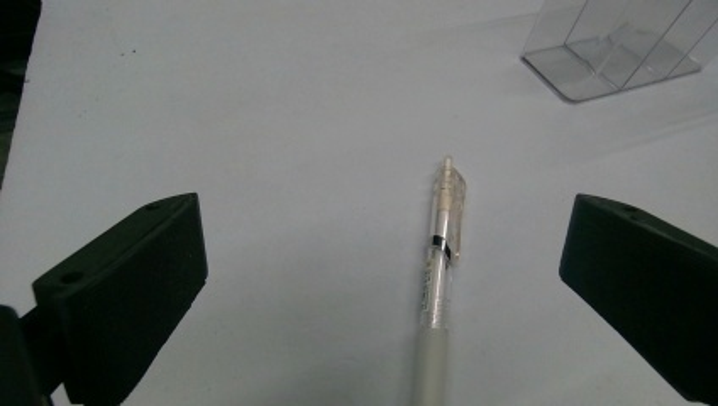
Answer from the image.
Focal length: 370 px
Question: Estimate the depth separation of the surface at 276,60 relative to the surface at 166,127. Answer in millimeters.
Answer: It's 41 millimeters deeper.

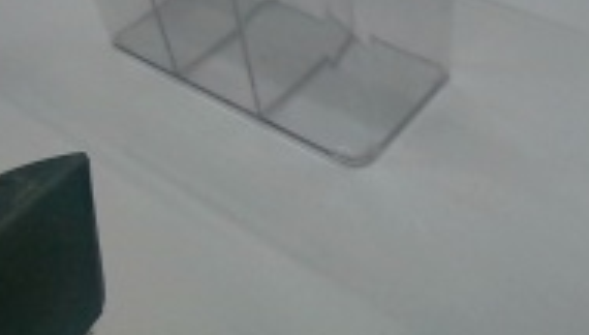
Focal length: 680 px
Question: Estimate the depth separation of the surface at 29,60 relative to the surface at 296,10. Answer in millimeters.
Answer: It's 96 millimeters deeper.

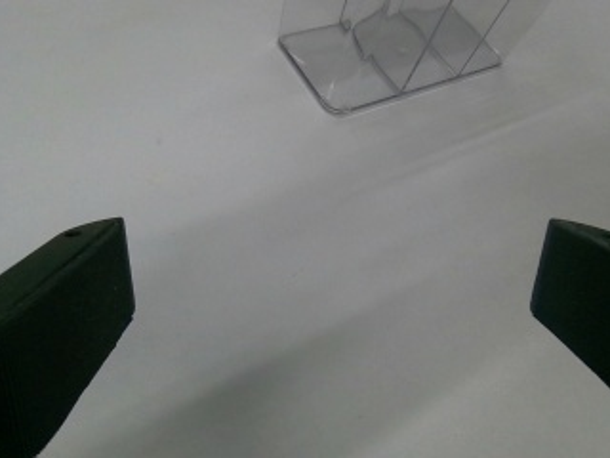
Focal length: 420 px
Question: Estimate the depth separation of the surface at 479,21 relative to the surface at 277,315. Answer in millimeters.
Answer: It's 53 millimeters deeper.

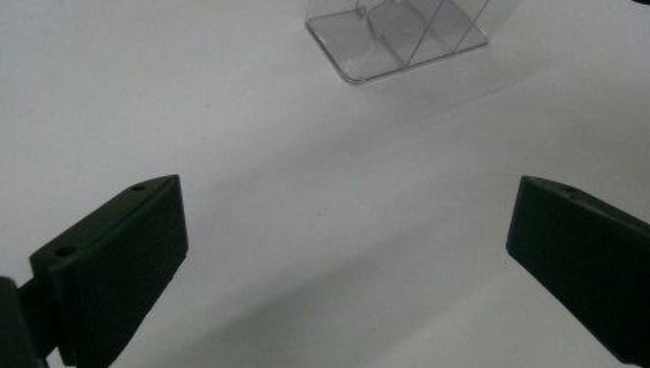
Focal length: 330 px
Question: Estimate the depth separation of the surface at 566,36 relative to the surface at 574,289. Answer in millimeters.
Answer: It's 200 millimeters deeper.

